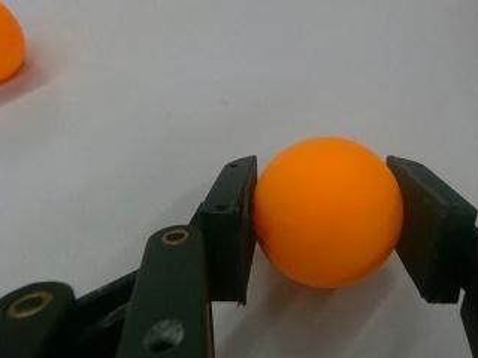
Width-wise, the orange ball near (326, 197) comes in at 1.4 in.
